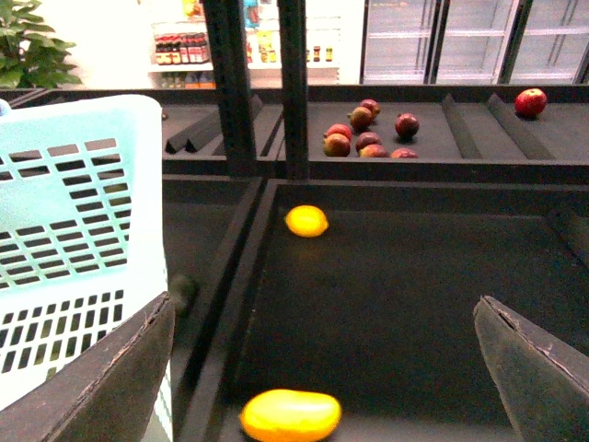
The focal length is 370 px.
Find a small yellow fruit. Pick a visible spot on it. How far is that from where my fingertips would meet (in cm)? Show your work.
Where the fingertips would meet: at (323, 307), depth ≈ 10.0 cm
Small yellow fruit: at (279, 414), depth ≈ 41.4 cm
Forward = object depth − fingertip depth = 41.4 − 10.0 = 31.4 cm
Right of the fingertips ≈ -2.5 cm
Down from the fingertips ≈ 19.2 cm
Total distance = √(forward² + right² + down²) = √(31.4² + (-2.5)² + 19.2²) = 36.9 cm
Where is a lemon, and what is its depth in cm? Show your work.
Pixel: (306, 221)
Opposite edges: (285, 221), (327, 221)
Apparent size = 327 − 285 = 42 px
Actual size ≈ 9.0 cm
Distance from the camera = focal length × actual size ÷ apparent size = 370 × 9.0 ÷ 42 = 79.3 cm
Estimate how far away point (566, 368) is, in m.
0.071
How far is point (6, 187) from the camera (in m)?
0.319
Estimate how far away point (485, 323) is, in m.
0.095
